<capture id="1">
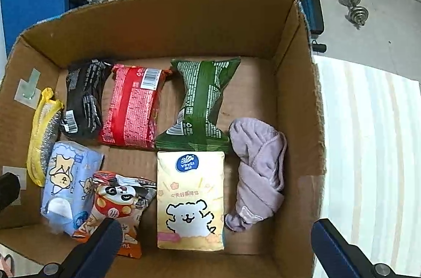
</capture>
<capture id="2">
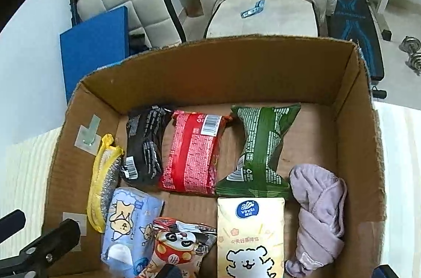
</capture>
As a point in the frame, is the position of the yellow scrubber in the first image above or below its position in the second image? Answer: Above.
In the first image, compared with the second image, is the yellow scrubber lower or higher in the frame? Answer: Higher.
